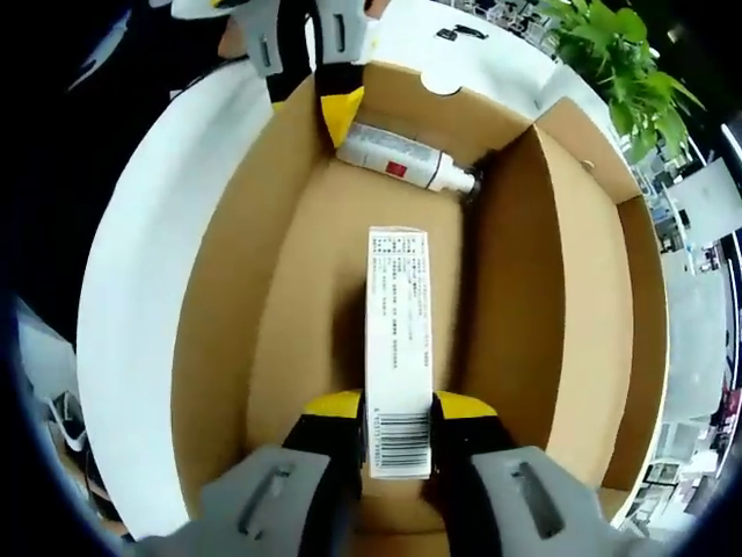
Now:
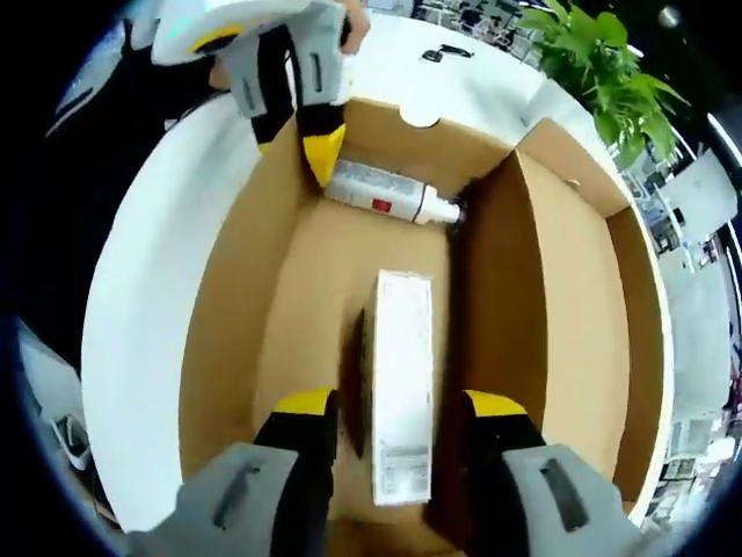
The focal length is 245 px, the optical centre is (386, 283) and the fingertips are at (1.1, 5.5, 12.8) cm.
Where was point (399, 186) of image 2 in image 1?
[415, 151]
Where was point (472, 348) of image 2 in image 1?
[482, 321]
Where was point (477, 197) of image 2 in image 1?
[492, 170]
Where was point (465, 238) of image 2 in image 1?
[478, 210]
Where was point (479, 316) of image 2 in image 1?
[491, 287]
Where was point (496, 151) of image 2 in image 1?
[515, 125]
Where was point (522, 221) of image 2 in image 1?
[540, 193]
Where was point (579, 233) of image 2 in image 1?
[592, 216]
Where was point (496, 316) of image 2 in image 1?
[510, 287]
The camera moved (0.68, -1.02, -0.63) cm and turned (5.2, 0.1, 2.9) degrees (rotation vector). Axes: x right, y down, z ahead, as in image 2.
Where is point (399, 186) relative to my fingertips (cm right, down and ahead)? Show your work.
Same point in image 1: (415, 151)
Lens distortion: too large to triangulate
Depth by eye ≈ 18.9 cm
Right of the camera ≈ 1.1 cm
Down from the camera ≈ -8.0 cm
Offset = (right, down, depth) - fingertips = (1.1, -8.0, 18.9) - (1.1, 5.5, 12.8) = (0.0, -13.5, 6.1) cm
Between the fingers? no
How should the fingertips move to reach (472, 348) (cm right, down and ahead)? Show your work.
Same point in image 1: (482, 321)
Lens distortion: small
Without the rotation = (482, 321) rotated by (-5.2, -0.1, -2.9) degrees = (486, 339)
Shift in x = 486 - 472 = 14 px
Pixels from centre = 486 - 386 = 100 px
Depth = (focal length · move right - pixels from centre · move ahead) / shift = (245 · 0.68 - 100 · (-0.63)) / 14 = (166.6 - (-63)) / 14 = 229.6 / 14 = 16.4 cm
Right of the camera ≈ 6.2 cm
Down from the camera ≈ 4.6 cm
Offset = (right, down, depth) - fingertips = (6.2, 4.6, 16.4) - (1.1, 5.5, 12.8) = (5.1, -0.9, 3.6) cm
Between the fingers? no
